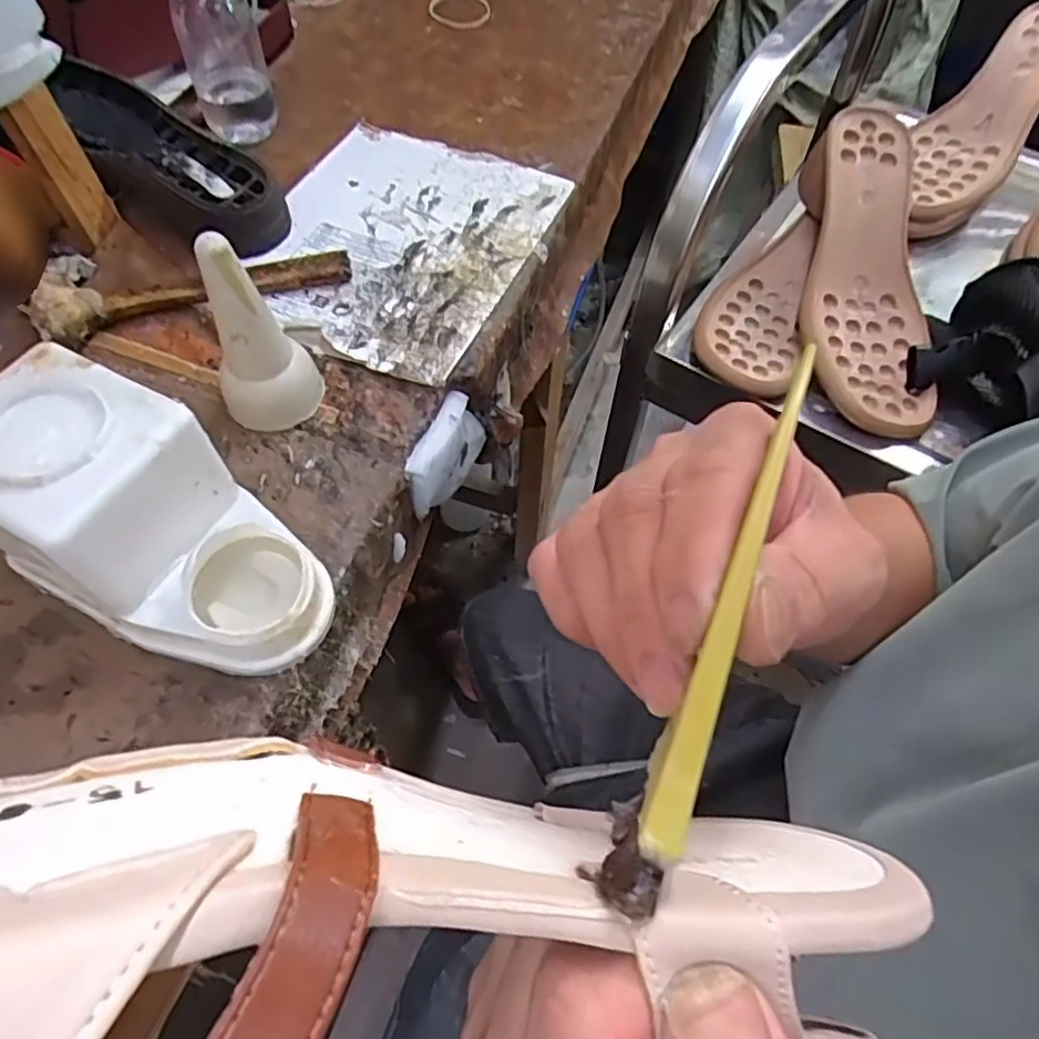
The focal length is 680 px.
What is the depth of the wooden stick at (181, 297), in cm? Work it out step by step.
Opposite edges: (94, 317), (350, 266)
Real size: about 21.0 cm
Size in the image = sqrt((350 - 94)^2 + (317 - 266)^2) = 261 px
Distance = focal length * real size / size in the image = 680 * 21.0 / 261 = 54.7 cm
